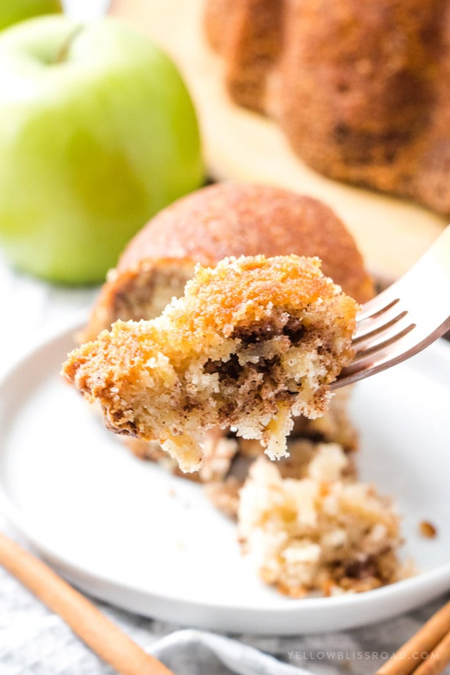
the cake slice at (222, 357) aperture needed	6.2 centimetres
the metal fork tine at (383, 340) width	0.3 centimetres
